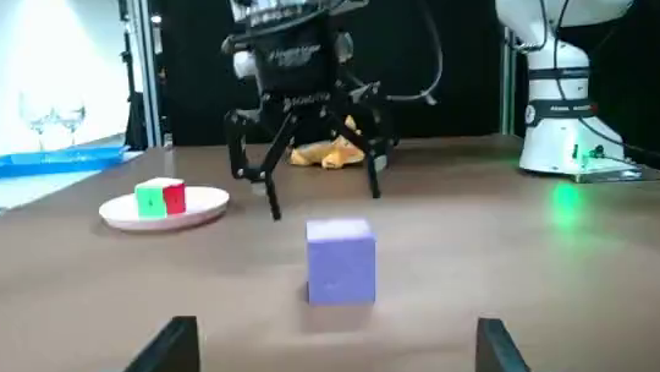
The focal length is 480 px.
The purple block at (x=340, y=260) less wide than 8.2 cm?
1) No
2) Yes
2)
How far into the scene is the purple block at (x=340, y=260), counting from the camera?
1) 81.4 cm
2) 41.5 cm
2)
